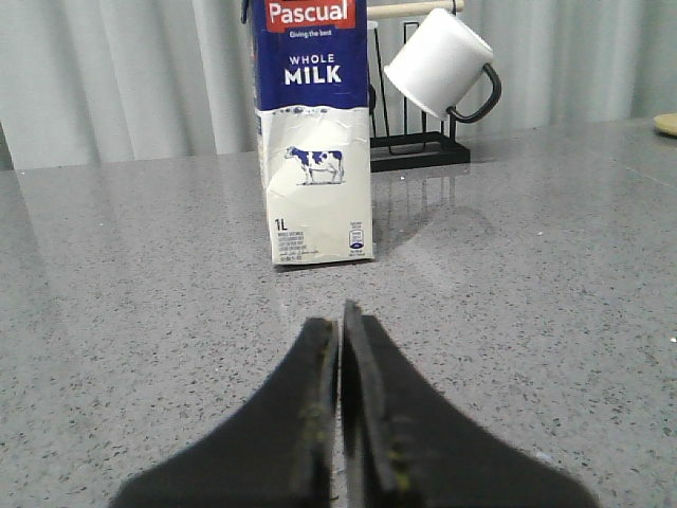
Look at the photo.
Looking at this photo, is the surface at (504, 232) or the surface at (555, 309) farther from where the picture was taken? The surface at (504, 232).
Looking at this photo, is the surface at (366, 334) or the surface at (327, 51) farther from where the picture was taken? The surface at (327, 51).
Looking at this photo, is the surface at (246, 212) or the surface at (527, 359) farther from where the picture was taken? The surface at (246, 212).
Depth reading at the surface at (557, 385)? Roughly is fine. Around 237 mm.
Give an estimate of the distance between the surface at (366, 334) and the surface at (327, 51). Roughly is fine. Around 252 mm.
